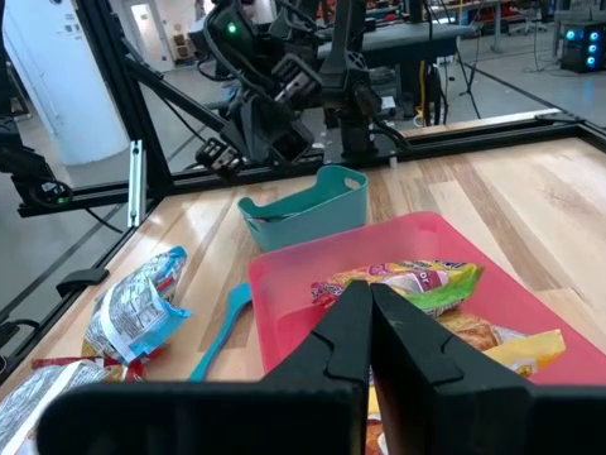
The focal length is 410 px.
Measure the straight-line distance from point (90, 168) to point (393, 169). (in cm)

375.5 cm

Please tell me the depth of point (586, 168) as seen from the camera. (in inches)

21.7 in

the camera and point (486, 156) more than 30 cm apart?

Yes

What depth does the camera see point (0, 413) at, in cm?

30.9 cm

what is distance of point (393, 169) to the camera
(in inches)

26.5 in

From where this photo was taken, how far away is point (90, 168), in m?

3.799 m

